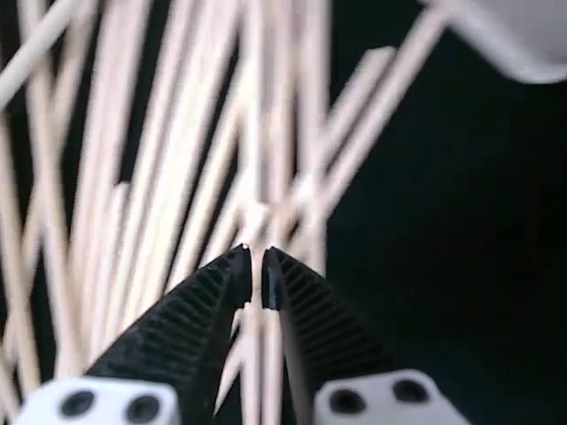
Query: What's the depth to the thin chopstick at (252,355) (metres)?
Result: 0.160 metres
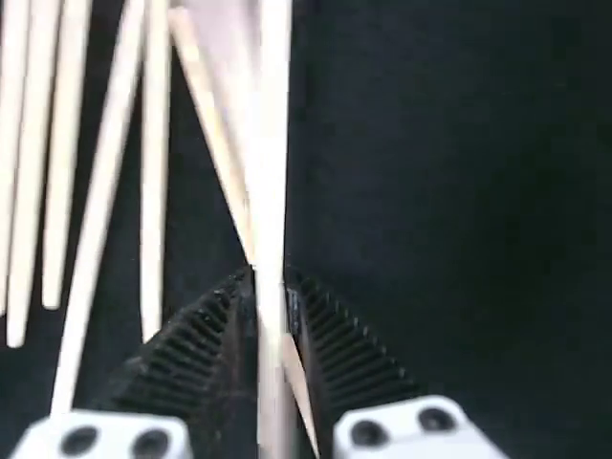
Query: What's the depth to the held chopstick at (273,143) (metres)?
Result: 0.114 metres
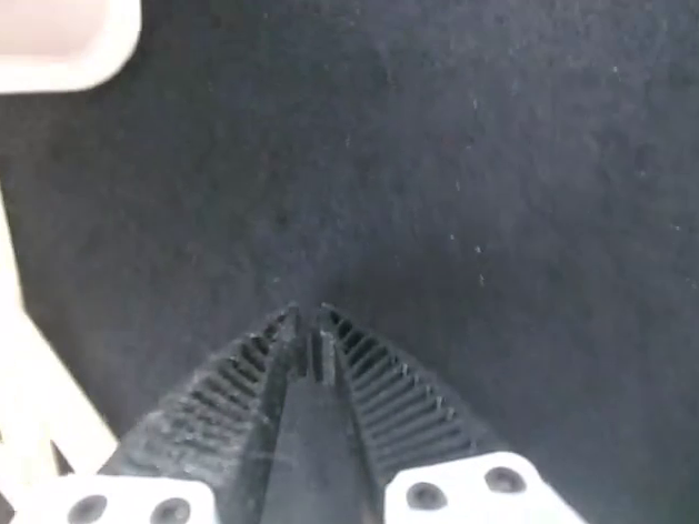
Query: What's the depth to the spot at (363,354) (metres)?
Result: 0.113 metres
